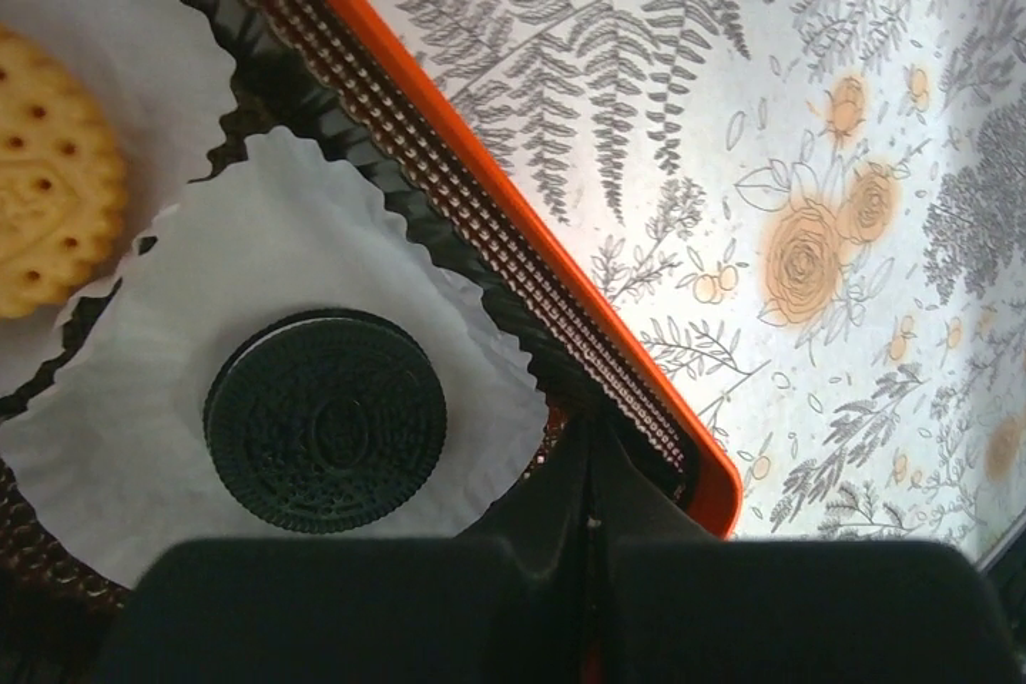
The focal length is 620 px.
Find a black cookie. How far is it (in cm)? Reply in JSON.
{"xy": [325, 419], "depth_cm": 13.2}
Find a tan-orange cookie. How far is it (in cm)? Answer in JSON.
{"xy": [39, 171], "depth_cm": 10.1}
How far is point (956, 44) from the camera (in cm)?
24.5
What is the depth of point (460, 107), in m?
0.142
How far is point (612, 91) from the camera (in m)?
0.163
